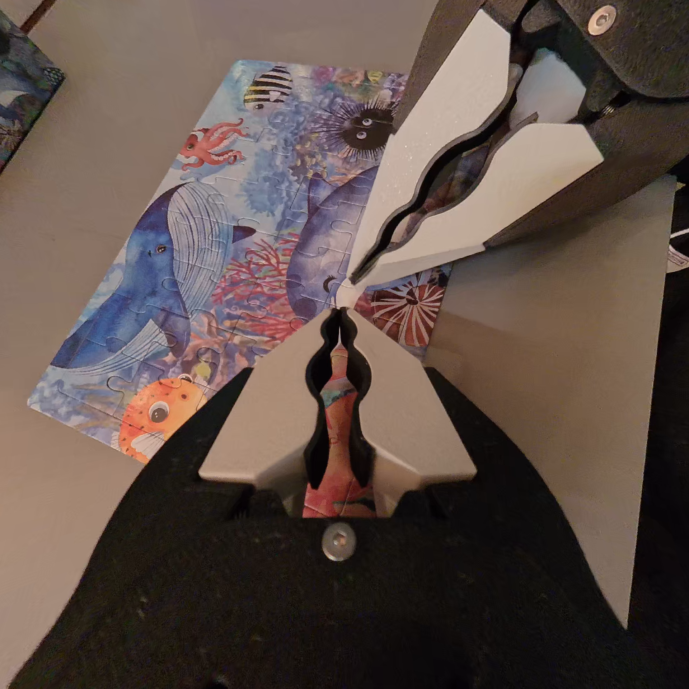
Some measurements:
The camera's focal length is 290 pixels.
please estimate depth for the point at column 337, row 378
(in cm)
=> approx. 15.5 cm
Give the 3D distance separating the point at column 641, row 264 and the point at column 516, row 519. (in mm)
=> approx. 169 mm
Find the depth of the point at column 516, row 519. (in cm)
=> approx. 5.7 cm
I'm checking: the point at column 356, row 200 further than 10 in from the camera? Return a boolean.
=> false
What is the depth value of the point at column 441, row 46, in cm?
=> approx. 9.8 cm
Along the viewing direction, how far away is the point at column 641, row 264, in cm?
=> approx. 15.0 cm
